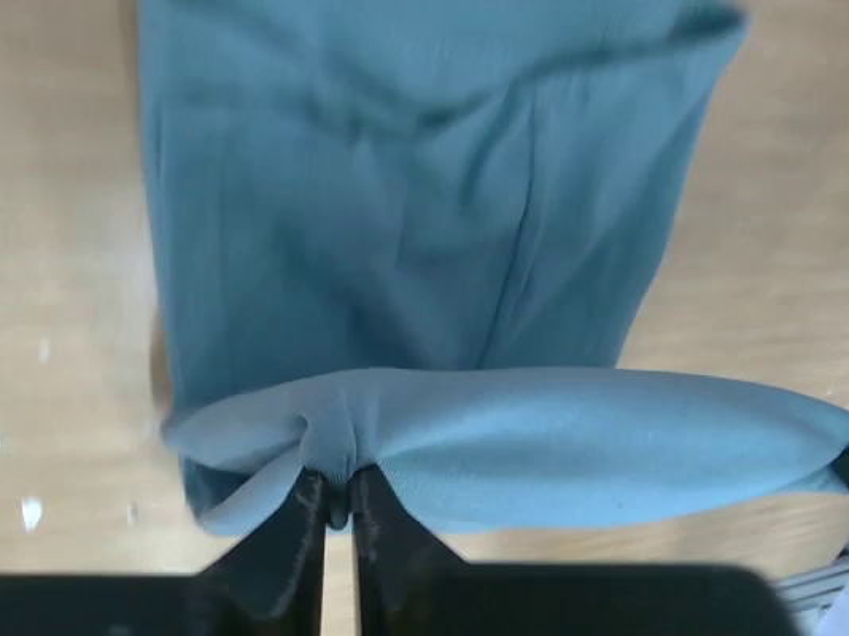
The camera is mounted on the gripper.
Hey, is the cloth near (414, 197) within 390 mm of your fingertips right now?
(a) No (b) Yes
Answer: b
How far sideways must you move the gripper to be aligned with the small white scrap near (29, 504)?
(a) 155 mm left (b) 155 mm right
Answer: a
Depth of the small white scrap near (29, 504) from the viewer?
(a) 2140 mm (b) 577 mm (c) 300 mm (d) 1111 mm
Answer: c
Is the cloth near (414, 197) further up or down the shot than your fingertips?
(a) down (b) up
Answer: b
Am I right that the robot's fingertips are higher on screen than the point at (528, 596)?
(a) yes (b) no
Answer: a
